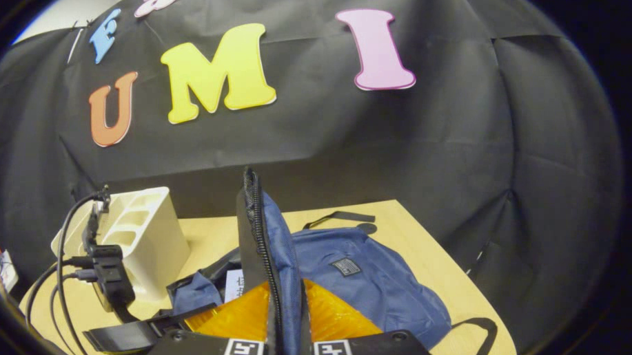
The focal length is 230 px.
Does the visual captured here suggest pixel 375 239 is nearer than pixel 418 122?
Yes

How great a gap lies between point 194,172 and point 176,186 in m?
0.097

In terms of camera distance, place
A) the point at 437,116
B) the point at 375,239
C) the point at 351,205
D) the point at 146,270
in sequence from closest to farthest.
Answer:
the point at 146,270 < the point at 375,239 < the point at 437,116 < the point at 351,205

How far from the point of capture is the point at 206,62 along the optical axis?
53.8cm

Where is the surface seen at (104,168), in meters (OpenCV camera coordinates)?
(-0.840, -0.076, 0.612)

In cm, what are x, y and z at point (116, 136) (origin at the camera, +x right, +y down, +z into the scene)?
(-72.9, -20.9, 58.6)

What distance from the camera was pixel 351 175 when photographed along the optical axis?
0.647m

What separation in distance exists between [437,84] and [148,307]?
3.033 feet

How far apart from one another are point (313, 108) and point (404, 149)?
11.16 inches

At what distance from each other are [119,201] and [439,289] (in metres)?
0.752

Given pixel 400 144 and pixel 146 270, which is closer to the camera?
pixel 146 270

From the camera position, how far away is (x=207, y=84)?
0.558 meters

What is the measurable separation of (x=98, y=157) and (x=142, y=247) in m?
0.715

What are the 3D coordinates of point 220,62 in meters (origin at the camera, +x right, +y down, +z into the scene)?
(-0.259, -0.391, 0.539)

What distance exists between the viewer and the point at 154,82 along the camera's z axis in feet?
1.802

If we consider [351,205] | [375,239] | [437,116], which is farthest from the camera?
[351,205]

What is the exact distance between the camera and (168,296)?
30.6cm

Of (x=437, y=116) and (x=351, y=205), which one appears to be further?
(x=351, y=205)

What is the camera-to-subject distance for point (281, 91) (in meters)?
0.564

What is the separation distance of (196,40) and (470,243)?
3.973ft

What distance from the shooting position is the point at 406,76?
516 mm

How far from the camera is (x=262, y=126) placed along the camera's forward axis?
59.0cm

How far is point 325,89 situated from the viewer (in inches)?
21.83
